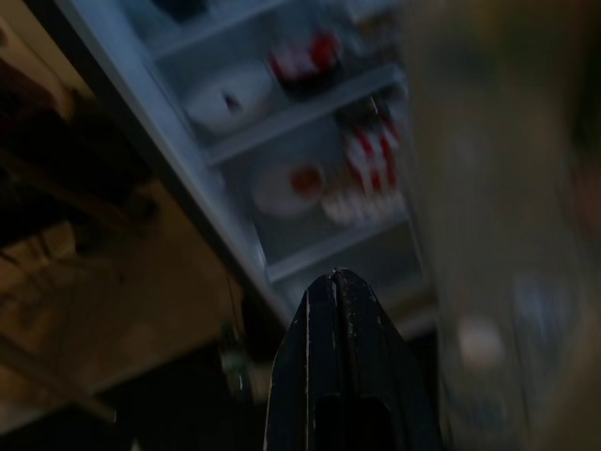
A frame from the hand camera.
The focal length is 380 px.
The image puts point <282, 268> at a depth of 62.2 centimeters.
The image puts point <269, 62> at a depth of 50.1 centimeters.
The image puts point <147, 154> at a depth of 39.8 centimeters.
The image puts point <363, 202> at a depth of 62.1 centimeters.
